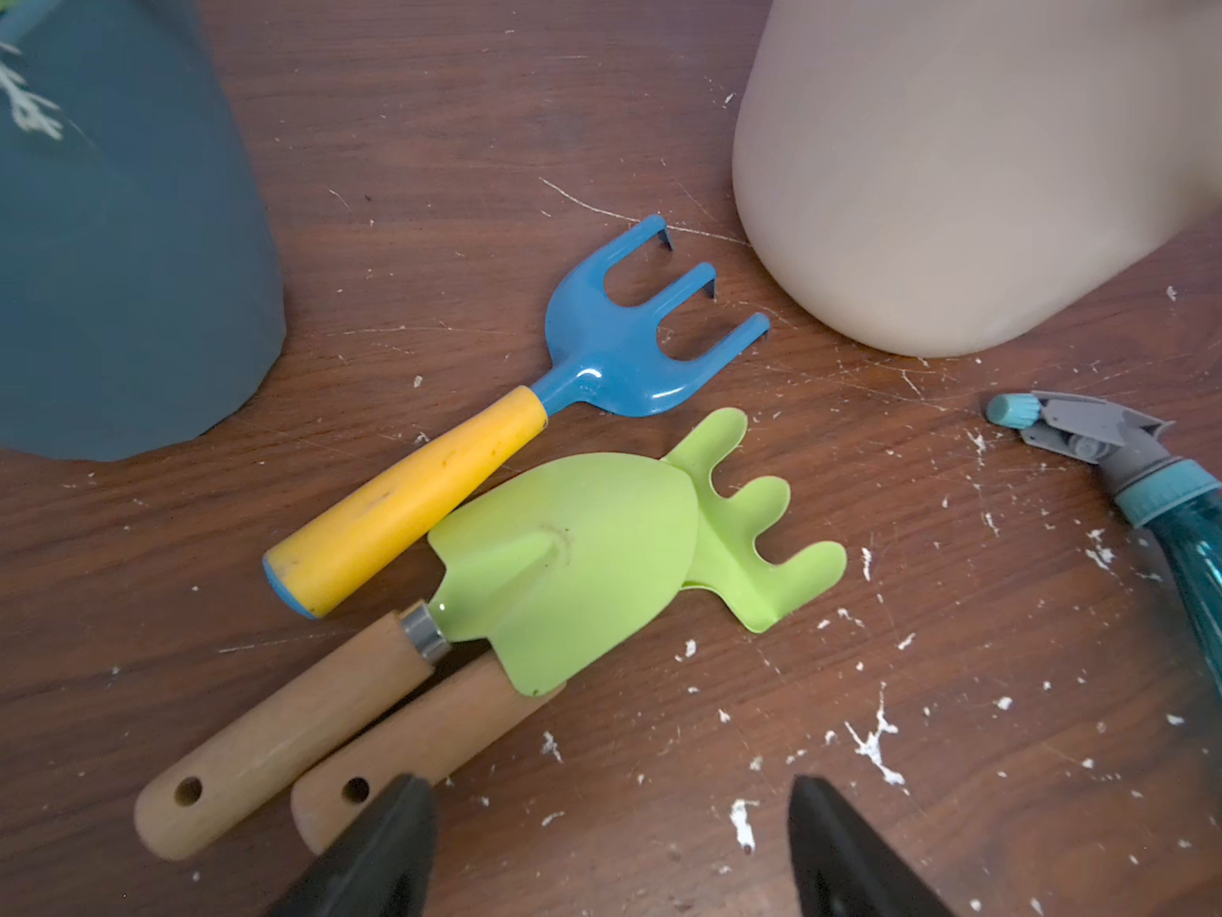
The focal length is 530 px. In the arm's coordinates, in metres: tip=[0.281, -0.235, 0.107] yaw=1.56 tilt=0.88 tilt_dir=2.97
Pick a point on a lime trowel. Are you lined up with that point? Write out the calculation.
Lime trowel: at (565, 555)
Where the gripper would land, going straight down: (552, 754)
Gap right in the picture ≈ -0.001 m
Gap up in the picture ≈ 0.057 m
Picture right, in the arm's axes = (cos(yaw), sin(yaw)) = (cos(1.56), sin(1.56)) = (0.011, 1.000)
Picture up, in the arm's axes = (-sin(yaw), cos(yaw)) = (-1.000, 0.011)
Move = gap right · picture right + gap up · picture up = -0.001 · (0.011, 1.000) + 0.057 · (-1.000, 0.011) = (-0.057, 0.000) m
Target = tip + move = (0.281, -0.235) + (-0.057, 0.000) = (0.224, -0.235) m
Length of the move = √((-0.057)² + 0.000²) = 0.057 m
Lined up (within 0.02 m)? 0.057 ≥ 0.02, so no
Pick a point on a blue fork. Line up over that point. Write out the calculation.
Blue fork: at (612, 368)
Where the gripper would land, going straight down: (552, 754)
Gap right in the picture ≈ 0.016 m
Gap up in the picture ≈ 0.128 m
Picture right, in the arm's axes = (cos(yaw), sin(yaw)) = (cos(1.56), sin(1.56)) = (0.011, 1.000)
Picture up, in the arm's axes = (-sin(yaw), cos(yaw)) = (-1.000, 0.011)
Move = gap right · picture right + gap up · picture up = 0.016 · (0.011, 1.000) + 0.128 · (-1.000, 0.011) = (-0.128, 0.017) m
Target = tip + move = (0.281, -0.235) + (-0.128, 0.017) = (0.153, -0.218) m
Length of the move = √((-0.128)² + 0.017²) = 0.129 m
Lined up before moving (within 0.02 m)? 0.129 ≥ 0.02, so no
